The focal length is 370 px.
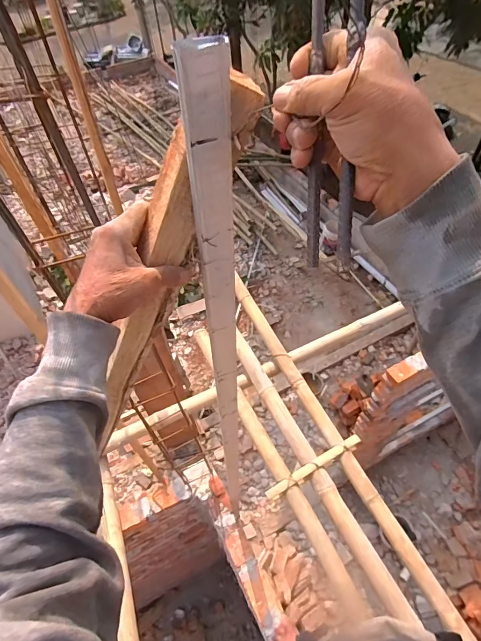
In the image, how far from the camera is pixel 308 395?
62.62 inches

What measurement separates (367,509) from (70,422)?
4.516 feet

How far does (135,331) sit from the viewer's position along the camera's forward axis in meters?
0.468

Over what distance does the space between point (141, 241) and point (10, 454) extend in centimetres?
23.5

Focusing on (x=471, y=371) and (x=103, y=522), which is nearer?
(x=471, y=371)

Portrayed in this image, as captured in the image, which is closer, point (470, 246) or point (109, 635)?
point (470, 246)

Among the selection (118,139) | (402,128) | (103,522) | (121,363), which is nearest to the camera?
(402,128)

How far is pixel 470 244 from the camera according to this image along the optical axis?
24.4 centimetres

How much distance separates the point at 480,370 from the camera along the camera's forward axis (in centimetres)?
26.8

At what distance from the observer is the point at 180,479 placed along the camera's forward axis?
5.055ft

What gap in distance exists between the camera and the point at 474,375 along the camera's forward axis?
272mm

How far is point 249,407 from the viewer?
1.552m

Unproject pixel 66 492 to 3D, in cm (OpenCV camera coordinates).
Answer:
(-14.2, 13.9, 29.8)

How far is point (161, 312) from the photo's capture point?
45.5cm

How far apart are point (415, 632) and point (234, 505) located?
46.11 inches

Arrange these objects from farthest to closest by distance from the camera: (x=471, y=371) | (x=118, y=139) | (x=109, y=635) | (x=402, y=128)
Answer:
(x=118, y=139) > (x=109, y=635) > (x=471, y=371) > (x=402, y=128)

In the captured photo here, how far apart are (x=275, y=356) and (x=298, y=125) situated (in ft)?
4.919

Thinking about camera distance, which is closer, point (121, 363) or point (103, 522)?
point (121, 363)

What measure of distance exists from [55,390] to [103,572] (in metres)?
0.155

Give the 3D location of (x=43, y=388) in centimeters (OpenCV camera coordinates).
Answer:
(-16.4, 5.6, 30.6)

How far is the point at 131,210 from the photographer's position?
14.54 inches

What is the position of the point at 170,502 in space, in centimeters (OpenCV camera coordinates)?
(-29.3, 76.2, 154.5)

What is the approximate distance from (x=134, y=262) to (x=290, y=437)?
123.3 cm
